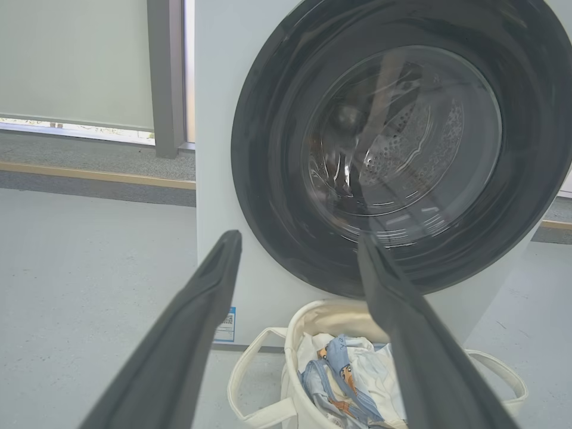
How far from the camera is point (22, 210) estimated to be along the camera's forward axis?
105.1cm

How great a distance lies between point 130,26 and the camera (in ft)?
3.720

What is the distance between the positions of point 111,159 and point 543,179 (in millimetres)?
1393

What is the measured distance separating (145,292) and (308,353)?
474 mm

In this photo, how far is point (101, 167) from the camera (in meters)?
1.213

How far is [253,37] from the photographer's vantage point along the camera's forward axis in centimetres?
35.2

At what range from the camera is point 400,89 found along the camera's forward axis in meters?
0.404

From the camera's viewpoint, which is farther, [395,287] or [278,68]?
[278,68]

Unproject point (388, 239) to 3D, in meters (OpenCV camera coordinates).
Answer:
(0.177, 0.044, 0.502)

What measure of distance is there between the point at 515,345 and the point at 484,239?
53.0cm

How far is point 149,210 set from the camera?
3.782 ft

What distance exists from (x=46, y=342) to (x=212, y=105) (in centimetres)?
61.9

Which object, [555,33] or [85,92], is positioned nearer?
[555,33]

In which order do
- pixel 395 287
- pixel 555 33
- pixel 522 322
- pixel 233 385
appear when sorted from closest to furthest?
1. pixel 395 287
2. pixel 555 33
3. pixel 233 385
4. pixel 522 322

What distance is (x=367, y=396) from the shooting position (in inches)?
16.37

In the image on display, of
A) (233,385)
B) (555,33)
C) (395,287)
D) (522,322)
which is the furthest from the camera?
(522,322)

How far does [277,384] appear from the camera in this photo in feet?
1.970

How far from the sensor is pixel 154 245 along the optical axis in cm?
96.9

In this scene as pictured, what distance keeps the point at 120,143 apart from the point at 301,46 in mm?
1214

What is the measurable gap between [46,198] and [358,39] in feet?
4.173

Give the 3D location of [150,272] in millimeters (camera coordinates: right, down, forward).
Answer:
(-379, 163, 857)

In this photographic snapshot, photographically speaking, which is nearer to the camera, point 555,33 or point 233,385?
point 555,33

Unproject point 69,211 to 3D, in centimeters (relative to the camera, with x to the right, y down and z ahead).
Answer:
(-76.3, -1.0, 107.9)
